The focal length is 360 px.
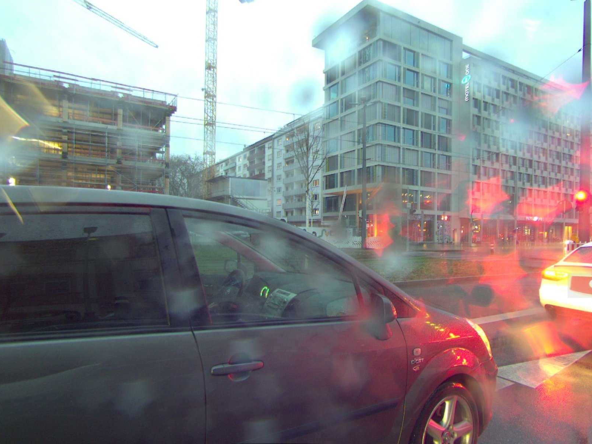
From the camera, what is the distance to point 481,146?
66620mm

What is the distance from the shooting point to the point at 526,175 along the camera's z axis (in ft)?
247

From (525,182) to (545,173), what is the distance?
305 inches

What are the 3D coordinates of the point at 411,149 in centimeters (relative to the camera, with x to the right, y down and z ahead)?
(1870, -1125, 6019)

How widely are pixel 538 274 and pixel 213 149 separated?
64.0 metres

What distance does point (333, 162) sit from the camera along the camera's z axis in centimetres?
6515

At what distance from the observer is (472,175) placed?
214ft

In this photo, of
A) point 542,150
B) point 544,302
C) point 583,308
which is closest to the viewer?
point 583,308

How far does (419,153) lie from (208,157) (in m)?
36.4

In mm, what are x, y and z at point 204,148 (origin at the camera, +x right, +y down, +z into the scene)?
(-16457, -12599, 64653)

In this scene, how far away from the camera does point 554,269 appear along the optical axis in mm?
5766

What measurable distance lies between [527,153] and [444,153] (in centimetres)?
2258

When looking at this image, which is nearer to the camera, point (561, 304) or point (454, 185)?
point (561, 304)

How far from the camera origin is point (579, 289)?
213 inches

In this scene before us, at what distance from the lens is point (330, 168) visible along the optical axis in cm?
6508

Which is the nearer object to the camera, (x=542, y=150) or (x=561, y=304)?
(x=561, y=304)

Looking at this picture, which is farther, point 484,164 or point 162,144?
point 484,164

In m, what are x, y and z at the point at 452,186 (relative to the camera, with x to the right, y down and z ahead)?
(27.48, -6.04, 65.61)

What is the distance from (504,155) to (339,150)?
33217mm

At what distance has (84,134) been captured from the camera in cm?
4272

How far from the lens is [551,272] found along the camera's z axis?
5762 millimetres

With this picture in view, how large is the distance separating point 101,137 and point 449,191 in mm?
55259

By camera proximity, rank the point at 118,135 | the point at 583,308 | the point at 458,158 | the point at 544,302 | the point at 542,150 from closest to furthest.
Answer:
the point at 583,308, the point at 544,302, the point at 118,135, the point at 458,158, the point at 542,150
